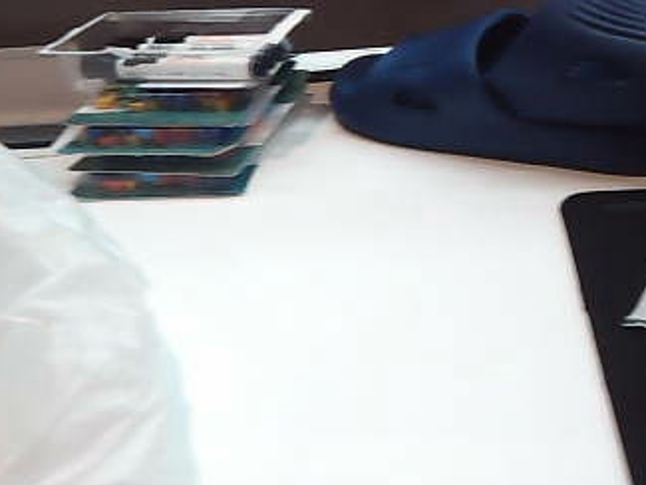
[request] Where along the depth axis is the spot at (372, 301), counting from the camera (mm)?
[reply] The depth is 475 millimetres.
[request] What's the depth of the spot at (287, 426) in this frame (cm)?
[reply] Its depth is about 39.4 centimetres.
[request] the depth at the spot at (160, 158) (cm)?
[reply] Roughly 62.5 centimetres.
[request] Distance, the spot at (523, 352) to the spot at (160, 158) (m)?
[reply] It comes to 0.309 metres.
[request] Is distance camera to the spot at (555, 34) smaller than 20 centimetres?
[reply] no
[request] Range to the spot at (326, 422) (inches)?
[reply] Looks like 15.5 inches.
